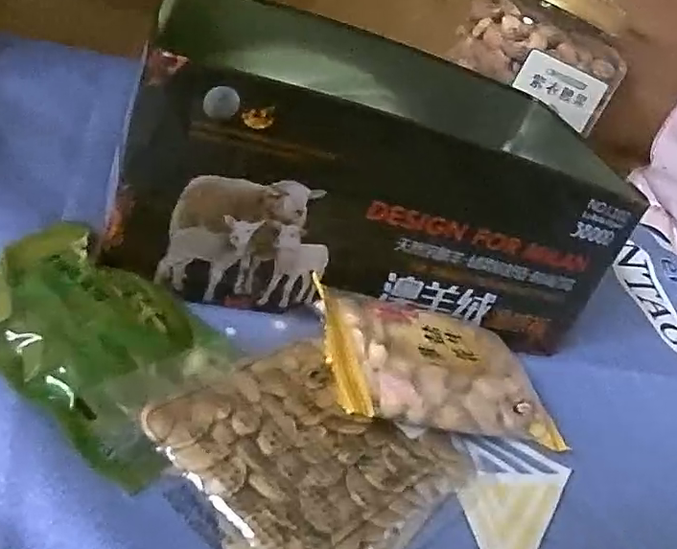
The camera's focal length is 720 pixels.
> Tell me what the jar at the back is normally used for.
It is normally used for storing food and keeping it fresh.
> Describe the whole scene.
An open dark box printed with sheep sits on a blue cloth surface, with a green packet and two clear-fronted packets of nuts or seeds in front of it. A clear jar with a white label stands behind the box. Some pink material is partly visible at the right edge.
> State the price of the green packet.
The photo doesn't show what the green packet costs, so I can't tell.
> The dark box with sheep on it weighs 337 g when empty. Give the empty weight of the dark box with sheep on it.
337 g
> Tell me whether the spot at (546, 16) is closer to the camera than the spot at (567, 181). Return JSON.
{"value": false}
